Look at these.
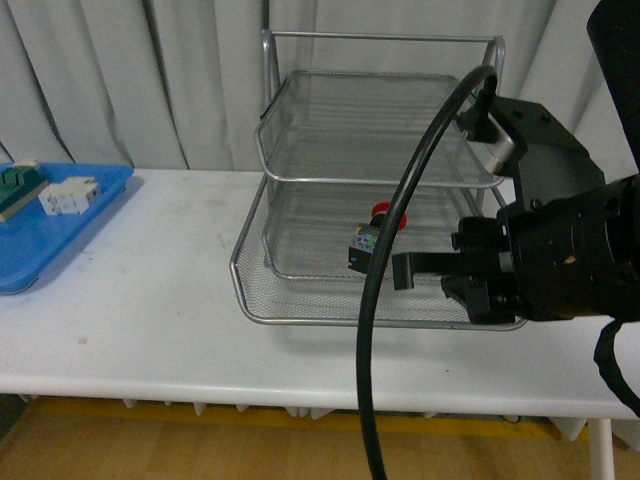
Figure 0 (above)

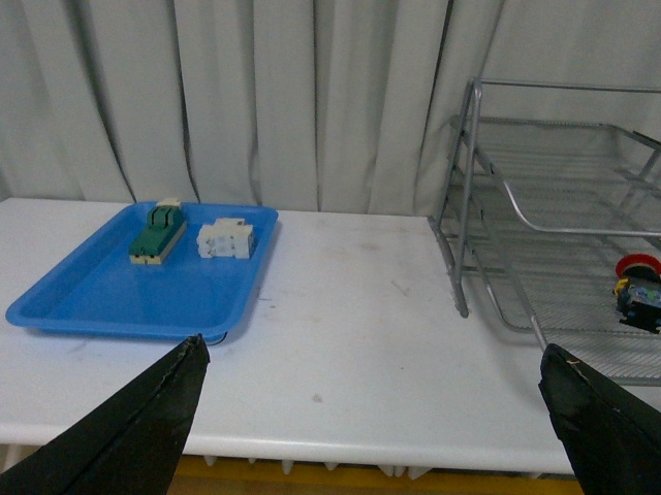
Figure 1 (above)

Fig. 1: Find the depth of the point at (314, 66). 61.0cm.
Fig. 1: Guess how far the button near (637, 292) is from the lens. 37.0cm.
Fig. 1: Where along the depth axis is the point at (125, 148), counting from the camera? 69.3cm.
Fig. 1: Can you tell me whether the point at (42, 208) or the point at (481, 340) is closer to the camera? The point at (481, 340).
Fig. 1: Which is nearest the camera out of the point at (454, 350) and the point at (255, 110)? The point at (454, 350).
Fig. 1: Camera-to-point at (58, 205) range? 76.1cm.
